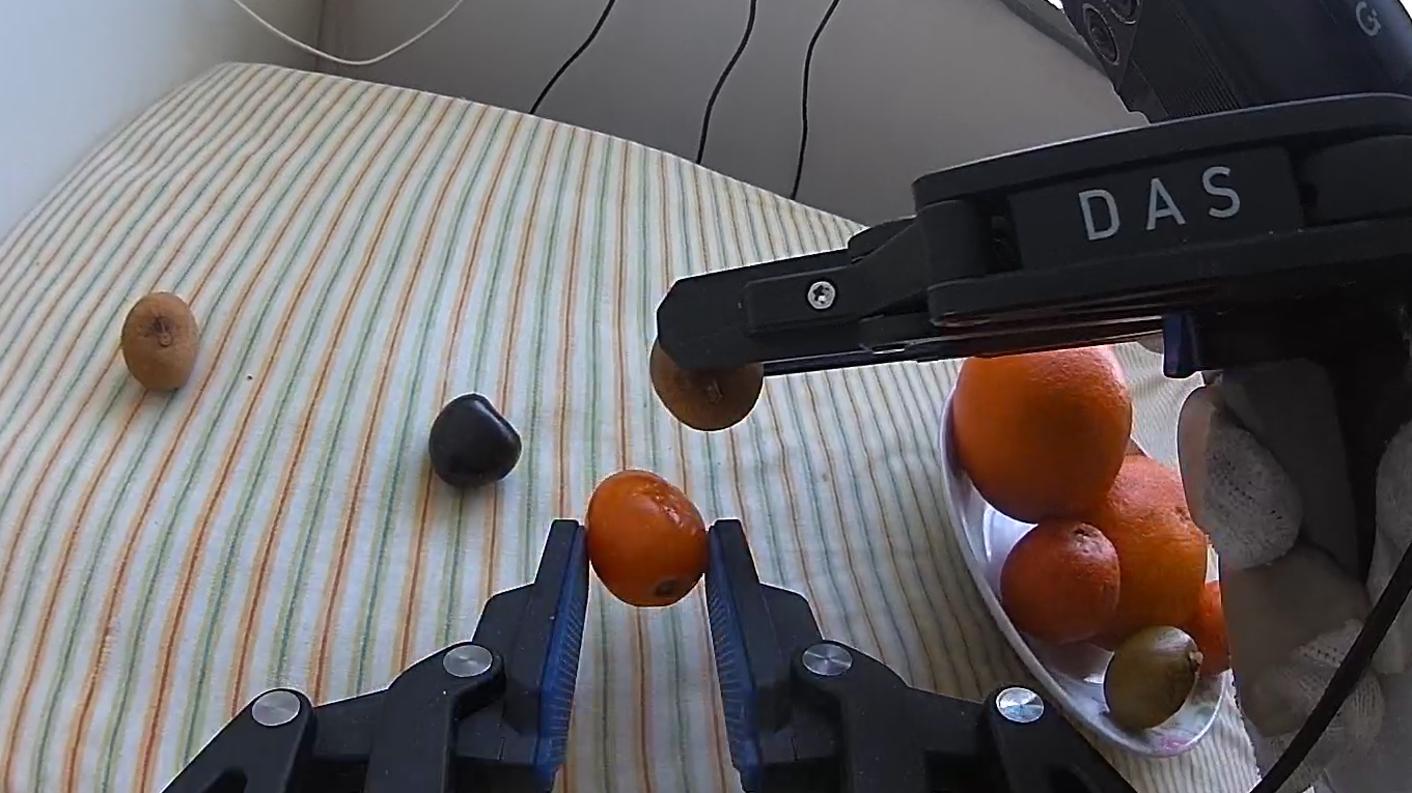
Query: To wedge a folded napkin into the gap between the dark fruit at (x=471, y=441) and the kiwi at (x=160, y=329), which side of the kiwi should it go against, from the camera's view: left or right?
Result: right
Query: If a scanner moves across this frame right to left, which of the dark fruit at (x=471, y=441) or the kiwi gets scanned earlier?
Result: the dark fruit
